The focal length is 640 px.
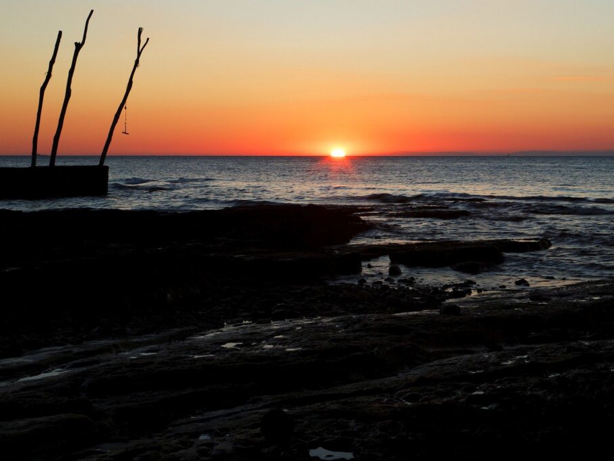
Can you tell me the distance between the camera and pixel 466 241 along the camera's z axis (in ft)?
58.7

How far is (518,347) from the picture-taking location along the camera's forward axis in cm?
636

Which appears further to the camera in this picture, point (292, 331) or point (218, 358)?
point (292, 331)

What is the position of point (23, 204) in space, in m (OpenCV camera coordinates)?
(-11.92, -1.11, 26.96)

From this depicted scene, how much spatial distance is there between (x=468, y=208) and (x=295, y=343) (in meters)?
26.9

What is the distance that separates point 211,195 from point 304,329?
36.7 meters

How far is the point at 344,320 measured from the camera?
26.0ft

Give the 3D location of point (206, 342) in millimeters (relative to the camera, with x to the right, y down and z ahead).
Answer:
(-1070, 1193, 6805)

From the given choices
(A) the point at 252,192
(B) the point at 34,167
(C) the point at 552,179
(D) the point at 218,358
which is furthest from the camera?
(C) the point at 552,179

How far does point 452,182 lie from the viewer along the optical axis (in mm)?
65026

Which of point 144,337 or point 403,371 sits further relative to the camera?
point 144,337

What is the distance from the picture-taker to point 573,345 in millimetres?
6147

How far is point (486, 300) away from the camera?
944 centimetres

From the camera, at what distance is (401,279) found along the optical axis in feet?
40.3

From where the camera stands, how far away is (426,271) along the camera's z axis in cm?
1344

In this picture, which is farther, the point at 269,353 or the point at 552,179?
the point at 552,179

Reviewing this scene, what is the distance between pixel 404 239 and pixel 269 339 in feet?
44.2

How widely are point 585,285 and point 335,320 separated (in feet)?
17.0

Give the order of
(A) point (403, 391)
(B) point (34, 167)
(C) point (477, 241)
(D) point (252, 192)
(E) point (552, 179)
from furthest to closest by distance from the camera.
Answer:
(E) point (552, 179) > (D) point (252, 192) > (B) point (34, 167) > (C) point (477, 241) > (A) point (403, 391)

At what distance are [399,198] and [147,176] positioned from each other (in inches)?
1784

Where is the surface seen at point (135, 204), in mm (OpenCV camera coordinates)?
(-8908, -1362, 33133)

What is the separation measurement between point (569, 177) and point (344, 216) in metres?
59.5

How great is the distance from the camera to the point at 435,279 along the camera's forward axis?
41.1 feet
